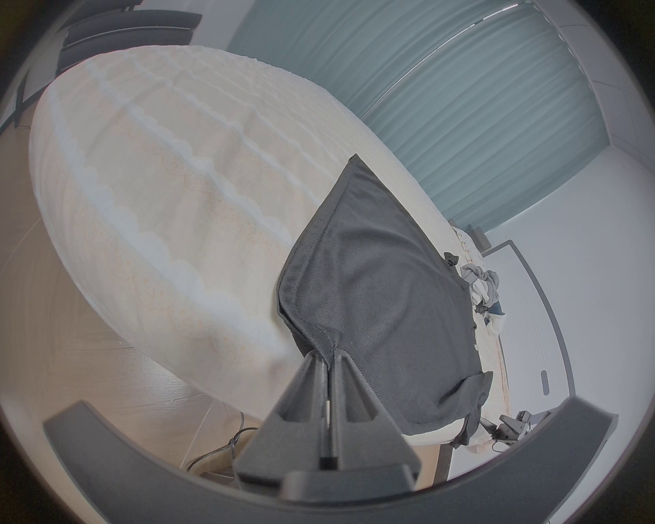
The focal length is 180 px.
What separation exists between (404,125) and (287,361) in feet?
5.84

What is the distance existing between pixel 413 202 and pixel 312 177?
505 mm

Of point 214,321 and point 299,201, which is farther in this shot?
point 299,201

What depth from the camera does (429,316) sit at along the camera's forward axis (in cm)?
24.7

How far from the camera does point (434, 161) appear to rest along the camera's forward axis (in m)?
1.32

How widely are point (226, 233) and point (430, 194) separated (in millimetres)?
1918

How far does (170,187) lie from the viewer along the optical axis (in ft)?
0.31

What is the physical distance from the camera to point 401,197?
0.49 metres

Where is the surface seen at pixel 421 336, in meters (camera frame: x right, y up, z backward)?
(0.125, -0.099, -0.209)

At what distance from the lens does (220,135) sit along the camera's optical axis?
0.14 m

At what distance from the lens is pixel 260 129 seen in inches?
7.59

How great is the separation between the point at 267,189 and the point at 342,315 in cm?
13.4

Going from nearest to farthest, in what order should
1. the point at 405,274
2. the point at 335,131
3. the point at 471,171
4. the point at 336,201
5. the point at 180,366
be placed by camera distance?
the point at 180,366 → the point at 336,201 → the point at 405,274 → the point at 335,131 → the point at 471,171

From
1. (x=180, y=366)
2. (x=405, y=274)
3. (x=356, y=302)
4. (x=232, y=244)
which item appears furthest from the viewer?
(x=405, y=274)

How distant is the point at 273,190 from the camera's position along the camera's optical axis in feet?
0.53

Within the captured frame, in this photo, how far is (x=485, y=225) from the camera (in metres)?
1.56

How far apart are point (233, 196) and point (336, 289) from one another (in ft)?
0.38

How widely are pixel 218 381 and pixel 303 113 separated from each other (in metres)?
0.48

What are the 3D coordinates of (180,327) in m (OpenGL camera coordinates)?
(-0.079, -0.035, -0.075)

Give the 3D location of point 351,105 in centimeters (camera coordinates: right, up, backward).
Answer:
(20.5, 133.1, -119.4)

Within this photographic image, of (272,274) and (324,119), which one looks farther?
(324,119)

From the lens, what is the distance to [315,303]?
5.17 inches

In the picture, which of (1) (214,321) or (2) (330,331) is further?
(2) (330,331)
